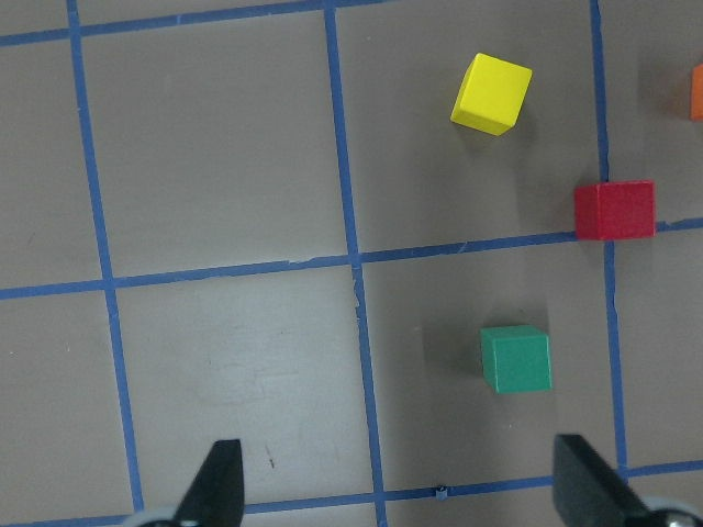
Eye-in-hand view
Measured in 3D, the distance from the spot at (259, 312) to the spot at (271, 378) is 6.7cm.
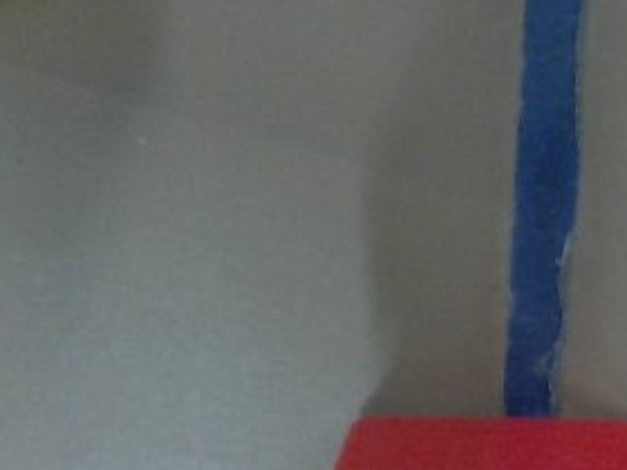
Measured in 3D, the distance from the spot at (413, 171) to the spot at (316, 285) is 2.5cm.
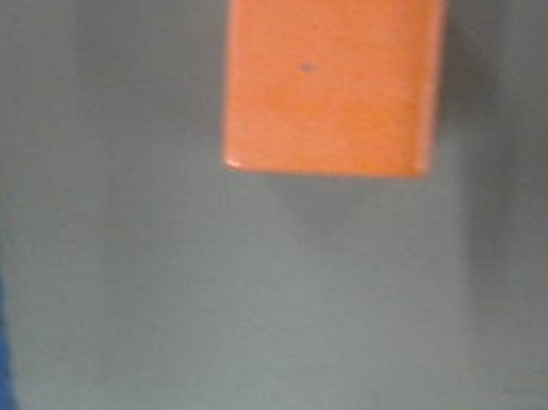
Measured in 3D, the distance from the spot at (163, 128) to the spot at (214, 392) is 8.3cm.
